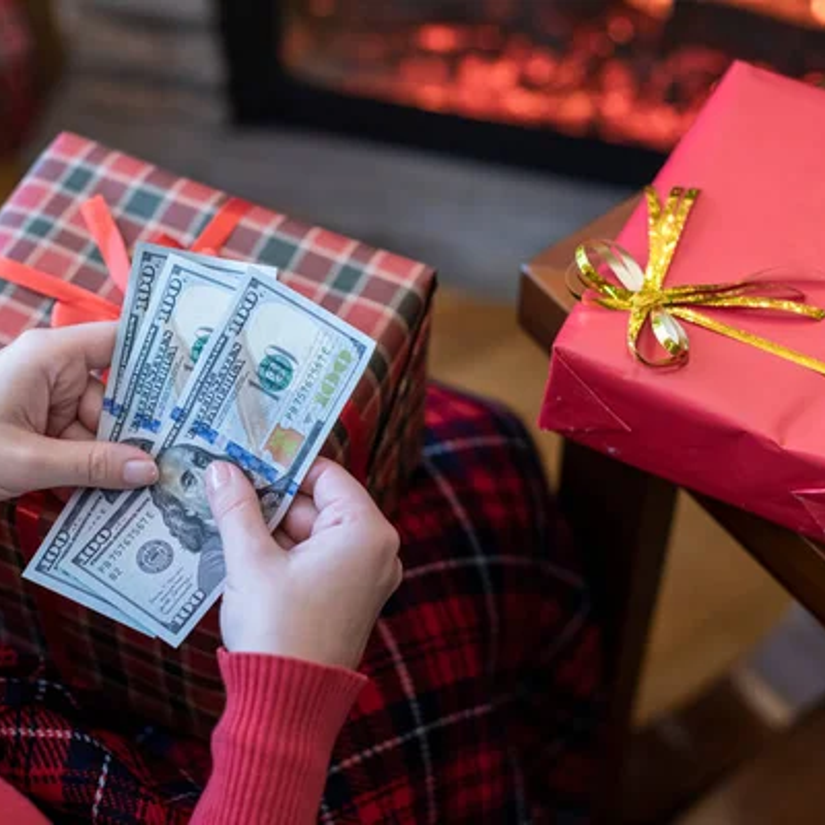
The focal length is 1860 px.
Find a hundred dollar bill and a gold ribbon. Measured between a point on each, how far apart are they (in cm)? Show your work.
Hundred dollar bill: at (234, 423), depth ≈ 80.9 cm
Gold ribbon: at (681, 302), depth ≈ 82.0 cm
Difference across the image ≈ 20.4 cm
Depth difference = 82.0 − 80.9 = 1.1 cm
Total distance = √(difference across the image² + depth difference²) = √(20.4² + 1.1²) = 20.4 cm
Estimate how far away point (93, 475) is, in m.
0.804
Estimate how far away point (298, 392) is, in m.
0.807
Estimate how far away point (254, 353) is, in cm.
80.9
